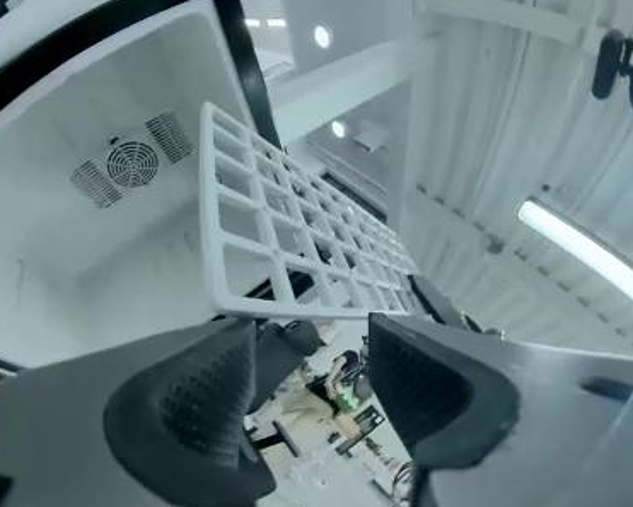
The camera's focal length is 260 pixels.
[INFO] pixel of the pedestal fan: Pedestal fan not found.
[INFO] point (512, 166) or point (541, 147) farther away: Point (512, 166).
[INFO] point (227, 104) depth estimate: 22 centimeters.
